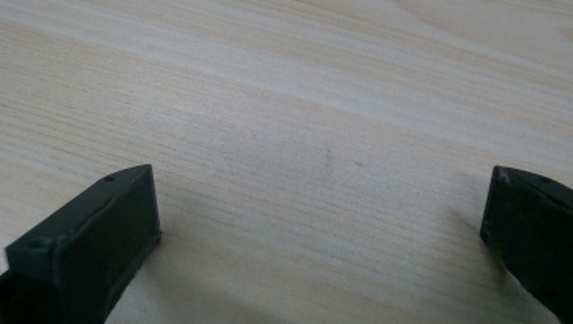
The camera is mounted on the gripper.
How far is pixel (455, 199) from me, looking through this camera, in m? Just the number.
0.105
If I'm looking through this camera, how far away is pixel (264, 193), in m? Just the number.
0.106
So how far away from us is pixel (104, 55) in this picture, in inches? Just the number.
5.1
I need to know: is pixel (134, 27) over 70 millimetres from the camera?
Yes
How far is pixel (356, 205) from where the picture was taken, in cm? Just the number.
10.4
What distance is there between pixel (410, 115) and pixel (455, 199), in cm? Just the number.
3.2
